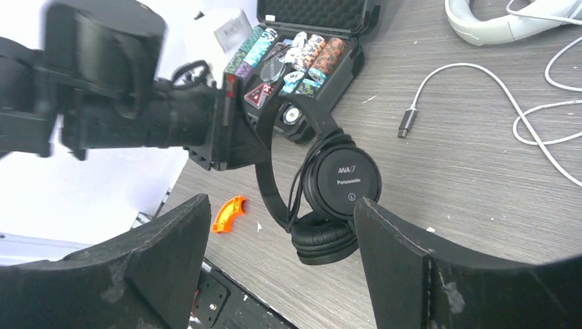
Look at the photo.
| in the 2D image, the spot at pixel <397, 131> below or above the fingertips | above |
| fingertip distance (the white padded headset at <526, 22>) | 16 inches |
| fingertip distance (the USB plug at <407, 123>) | 14 inches |
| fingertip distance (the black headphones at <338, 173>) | 5 inches |
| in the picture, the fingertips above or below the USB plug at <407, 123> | below |
